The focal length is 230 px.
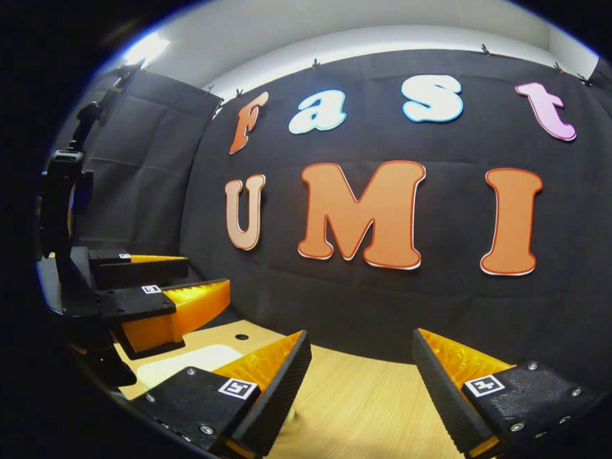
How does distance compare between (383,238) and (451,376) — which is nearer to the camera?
(451,376)

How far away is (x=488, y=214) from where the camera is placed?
37.9 cm

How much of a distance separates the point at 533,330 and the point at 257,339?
886 mm

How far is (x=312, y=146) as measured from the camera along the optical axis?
66.6 centimetres

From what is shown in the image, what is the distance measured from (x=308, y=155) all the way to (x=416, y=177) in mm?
352

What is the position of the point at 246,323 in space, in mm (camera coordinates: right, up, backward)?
(-272, -433, -830)

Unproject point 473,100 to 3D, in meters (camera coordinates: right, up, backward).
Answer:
(0.438, 0.440, -0.386)

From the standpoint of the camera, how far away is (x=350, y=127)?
0.60 metres

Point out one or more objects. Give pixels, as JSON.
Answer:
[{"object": "suitcase", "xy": [186, 363]}]

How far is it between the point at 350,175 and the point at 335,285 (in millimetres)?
351

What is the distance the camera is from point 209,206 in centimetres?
96.3

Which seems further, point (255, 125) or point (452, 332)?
point (255, 125)

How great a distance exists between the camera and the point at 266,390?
0.07 metres

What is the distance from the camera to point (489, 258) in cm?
37.5

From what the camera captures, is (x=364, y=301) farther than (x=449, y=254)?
Yes

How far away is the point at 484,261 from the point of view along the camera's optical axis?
382 mm

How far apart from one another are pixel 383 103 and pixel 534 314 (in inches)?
32.25

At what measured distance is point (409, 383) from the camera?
0.41 m
